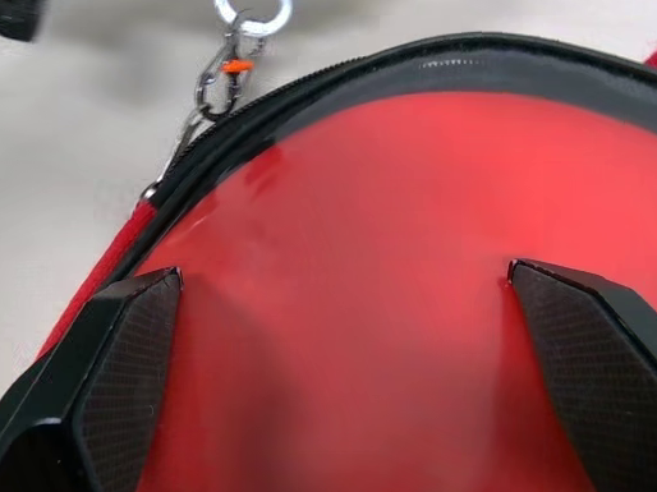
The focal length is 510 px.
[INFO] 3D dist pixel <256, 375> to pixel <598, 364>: 56 mm
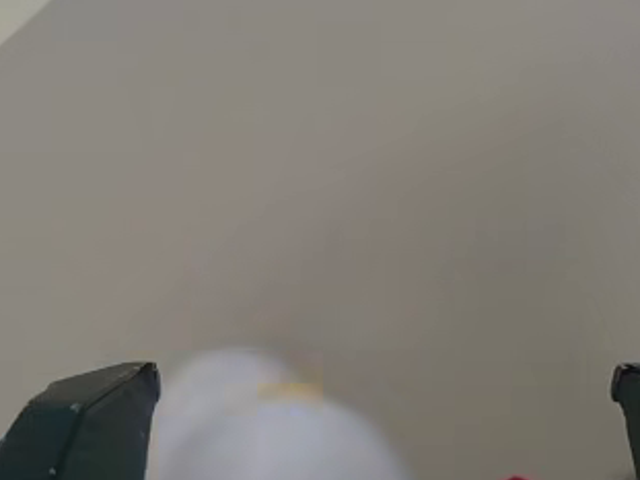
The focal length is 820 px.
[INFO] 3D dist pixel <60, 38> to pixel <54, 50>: 8 mm
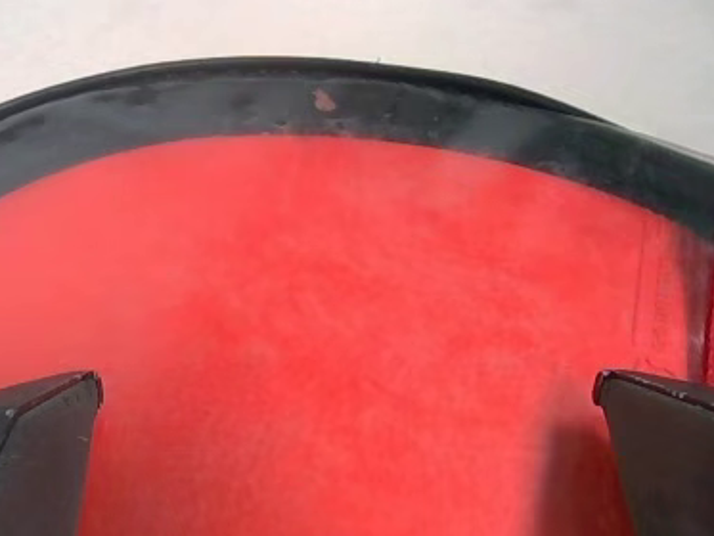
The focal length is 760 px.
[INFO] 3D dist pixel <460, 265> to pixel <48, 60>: 144 mm
